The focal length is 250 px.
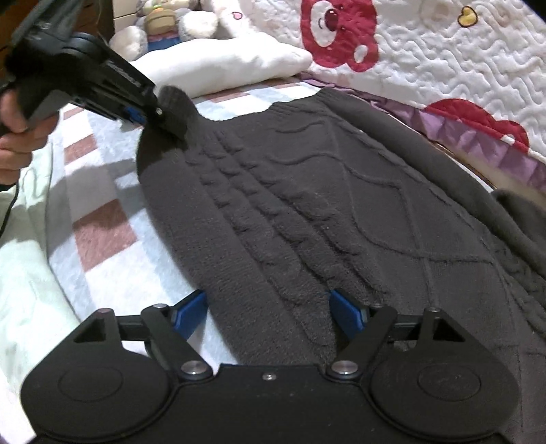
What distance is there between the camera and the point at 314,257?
160 millimetres

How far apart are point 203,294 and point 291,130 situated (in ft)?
0.725

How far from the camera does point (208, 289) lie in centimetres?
14.1

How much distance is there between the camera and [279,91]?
15.57 inches

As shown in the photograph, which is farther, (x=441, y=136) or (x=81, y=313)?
(x=441, y=136)

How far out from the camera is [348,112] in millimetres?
292

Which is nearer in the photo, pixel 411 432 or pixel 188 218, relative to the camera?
pixel 411 432

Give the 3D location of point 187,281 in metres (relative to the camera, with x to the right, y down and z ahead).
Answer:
(-0.053, 0.028, 0.159)

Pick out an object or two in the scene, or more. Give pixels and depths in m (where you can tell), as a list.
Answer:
- sweater (341, 188)
- white pillow (232, 65): 0.349 m

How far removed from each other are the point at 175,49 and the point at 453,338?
44.1 cm

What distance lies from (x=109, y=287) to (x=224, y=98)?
0.332 m

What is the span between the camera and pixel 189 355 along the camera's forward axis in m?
0.063

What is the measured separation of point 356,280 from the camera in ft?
0.477

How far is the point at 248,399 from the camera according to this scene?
48 mm

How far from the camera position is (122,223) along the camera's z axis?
7.29 inches

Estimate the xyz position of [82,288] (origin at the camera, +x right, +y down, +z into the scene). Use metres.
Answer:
(-0.135, 0.035, 0.145)

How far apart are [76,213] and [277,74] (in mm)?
428

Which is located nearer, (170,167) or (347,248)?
(347,248)
